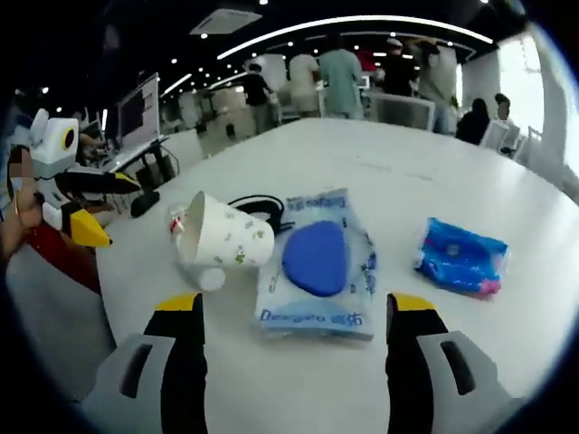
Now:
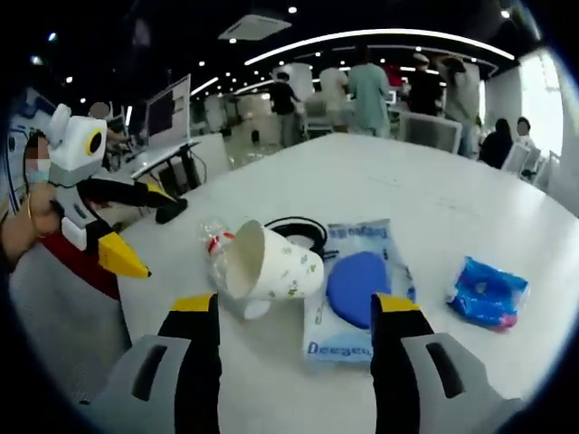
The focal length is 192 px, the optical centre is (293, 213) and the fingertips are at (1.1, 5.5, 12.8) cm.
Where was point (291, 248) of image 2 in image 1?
[235, 214]
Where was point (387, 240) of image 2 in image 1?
[346, 209]
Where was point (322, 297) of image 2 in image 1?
[277, 267]
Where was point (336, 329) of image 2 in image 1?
[290, 297]
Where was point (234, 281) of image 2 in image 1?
[186, 252]
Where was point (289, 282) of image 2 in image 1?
[235, 247]
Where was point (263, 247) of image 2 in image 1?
[204, 211]
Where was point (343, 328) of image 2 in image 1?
[297, 296]
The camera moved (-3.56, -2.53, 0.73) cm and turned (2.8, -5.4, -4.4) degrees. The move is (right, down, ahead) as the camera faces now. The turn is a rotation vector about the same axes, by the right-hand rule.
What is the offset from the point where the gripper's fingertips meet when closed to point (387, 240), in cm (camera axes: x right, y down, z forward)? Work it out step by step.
In image 1: (346, 209)
Lens distortion: too large to triangulate
Depth: about 25.3 cm
Right of the camera: about 13.6 cm
Down from the camera: about 3.8 cm
Offset = (right, down, depth) - fingertips = (13.6, 3.8, 25.3) - (1.1, 5.5, 12.8) = (12.5, -1.7, 12.5) cm
Between the fingers? no
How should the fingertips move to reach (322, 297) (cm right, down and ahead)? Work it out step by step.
In image 1: (277, 267)
Lens distortion: too large to triangulate
Depth: about 20.0 cm
Right of the camera: about 3.3 cm
Down from the camera: about 9.5 cm
Offset = (right, down, depth) - fingertips = (3.3, 9.5, 20.0) - (1.1, 5.5, 12.8) = (2.2, 4.0, 7.2) cm
Between the fingers? no
